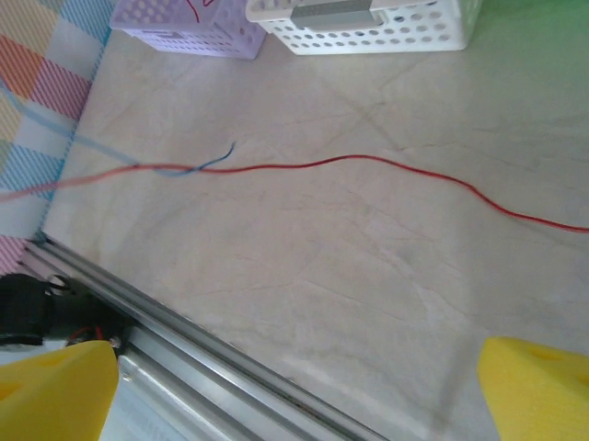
Input: What would it take, sideways and vertically, for the arm to point at the white basket at column 311, row 27 in centimetres? Positive means left and down.
Output: -1.7, -8.8
Input: What planar nudge makes the fingers point straight at the purple basket at column 213, row 28 in centimetres? Positive means left and down.
Output: 8.8, -9.0
Input: How much reach is still needed along the approach axis to get level with the white basket at column 311, row 27 in centimetres?
Output: 32.1
Input: Tell me how much farther the gripper must advance to line up with the purple basket at column 213, row 28. Report lengths in centimetres.
Output: 38.5
